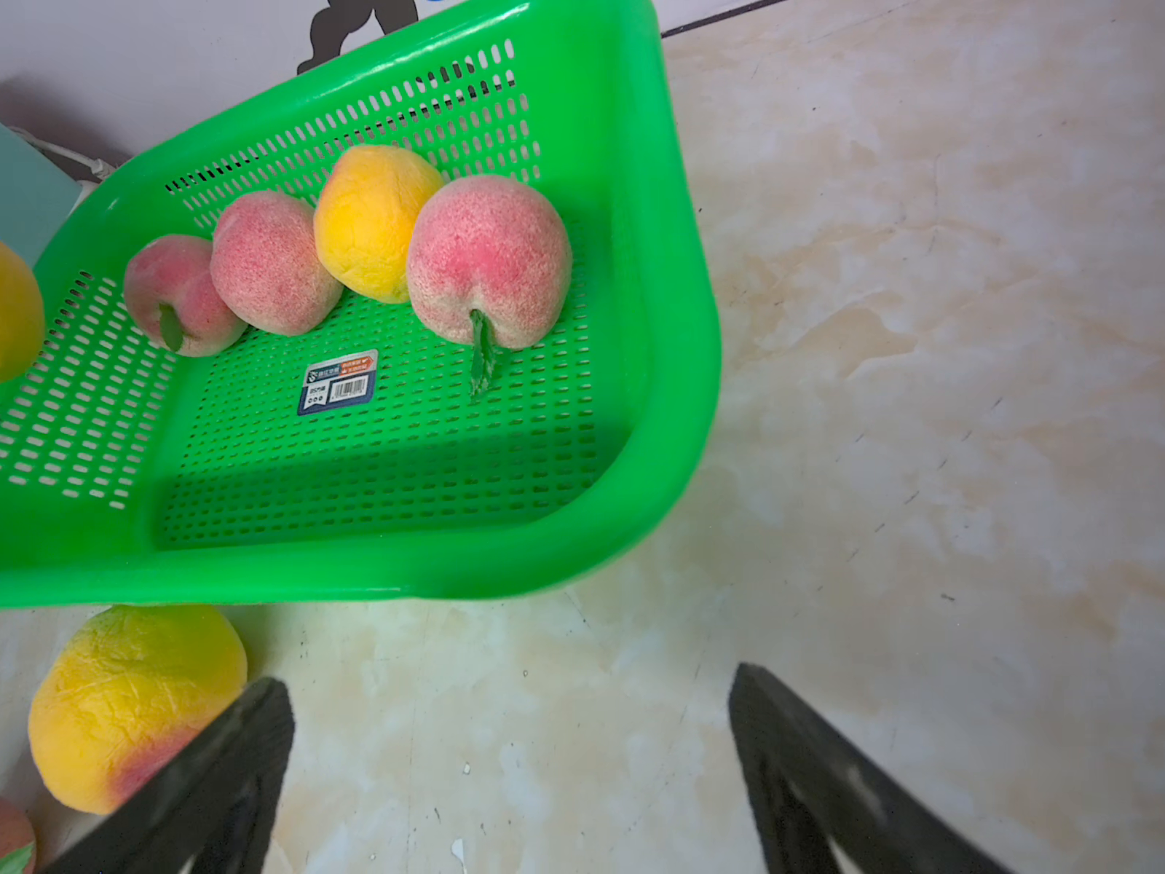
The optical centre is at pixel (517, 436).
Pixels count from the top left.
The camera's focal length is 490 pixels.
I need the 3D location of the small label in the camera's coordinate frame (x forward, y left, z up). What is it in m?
(0.304, 0.107, 0.023)
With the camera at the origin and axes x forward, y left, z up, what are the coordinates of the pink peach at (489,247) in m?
(0.214, 0.009, 0.072)
